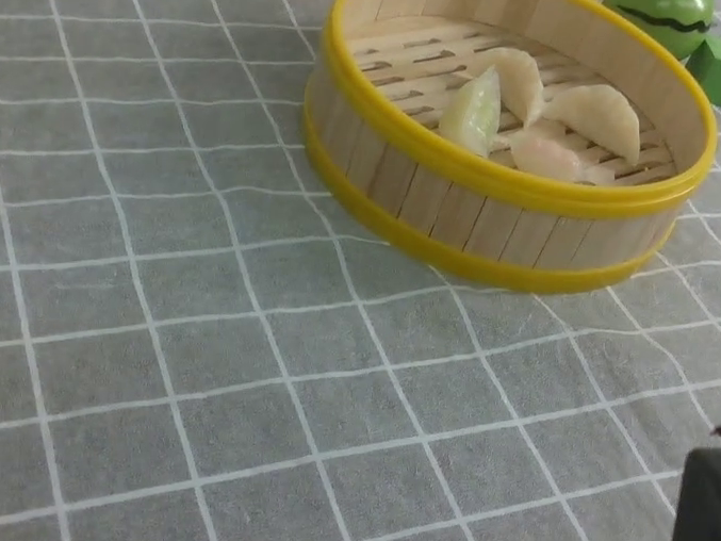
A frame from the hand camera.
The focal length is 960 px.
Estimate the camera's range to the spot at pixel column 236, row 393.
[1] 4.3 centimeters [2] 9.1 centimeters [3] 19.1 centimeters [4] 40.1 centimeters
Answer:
[4] 40.1 centimeters
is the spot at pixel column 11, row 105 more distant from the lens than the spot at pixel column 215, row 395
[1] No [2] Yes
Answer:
[2] Yes
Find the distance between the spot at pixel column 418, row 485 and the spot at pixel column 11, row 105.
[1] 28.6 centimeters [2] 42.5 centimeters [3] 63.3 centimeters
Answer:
[1] 28.6 centimeters
